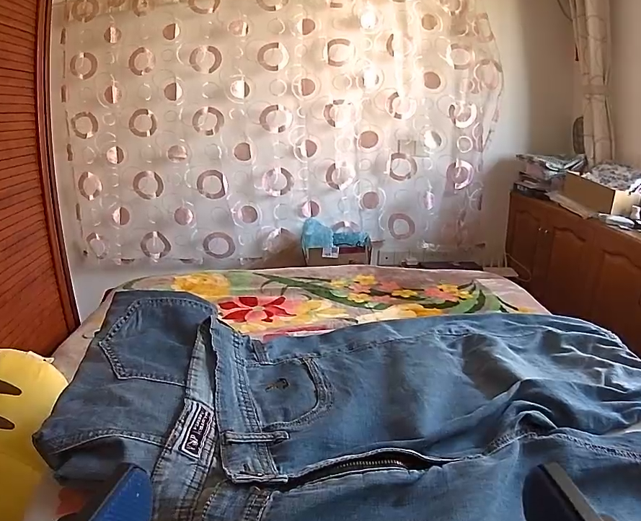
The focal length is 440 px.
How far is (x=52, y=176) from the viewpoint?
1129mm

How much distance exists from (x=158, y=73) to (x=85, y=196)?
2.236ft

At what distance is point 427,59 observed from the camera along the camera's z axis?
1966 mm

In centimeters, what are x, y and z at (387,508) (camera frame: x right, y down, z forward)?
(4.4, 16.2, 25.8)

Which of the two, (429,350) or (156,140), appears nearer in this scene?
(429,350)

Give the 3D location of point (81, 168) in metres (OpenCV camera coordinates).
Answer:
(-1.146, -0.489, 1.915)

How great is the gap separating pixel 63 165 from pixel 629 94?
2722mm

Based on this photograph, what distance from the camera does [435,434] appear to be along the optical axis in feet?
1.111

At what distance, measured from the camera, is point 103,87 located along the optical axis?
5.980 ft

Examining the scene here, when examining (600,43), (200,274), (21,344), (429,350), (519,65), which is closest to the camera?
(429,350)

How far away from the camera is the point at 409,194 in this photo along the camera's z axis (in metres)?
2.147

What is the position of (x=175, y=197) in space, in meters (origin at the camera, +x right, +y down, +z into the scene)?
(-0.682, -0.318, 2.029)

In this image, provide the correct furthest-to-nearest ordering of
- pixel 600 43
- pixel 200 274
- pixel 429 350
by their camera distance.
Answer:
pixel 600 43, pixel 200 274, pixel 429 350

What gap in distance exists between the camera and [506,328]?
52.9 cm

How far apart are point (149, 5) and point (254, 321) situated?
5.385ft

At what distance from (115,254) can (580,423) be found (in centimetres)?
214.1

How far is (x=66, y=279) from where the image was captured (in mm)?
1211

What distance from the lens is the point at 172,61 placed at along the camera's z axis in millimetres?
1844

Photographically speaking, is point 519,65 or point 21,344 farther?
point 519,65

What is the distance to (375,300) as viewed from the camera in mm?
1314

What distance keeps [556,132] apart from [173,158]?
1973mm

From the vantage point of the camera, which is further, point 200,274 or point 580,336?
point 200,274

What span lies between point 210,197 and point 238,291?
83.5cm
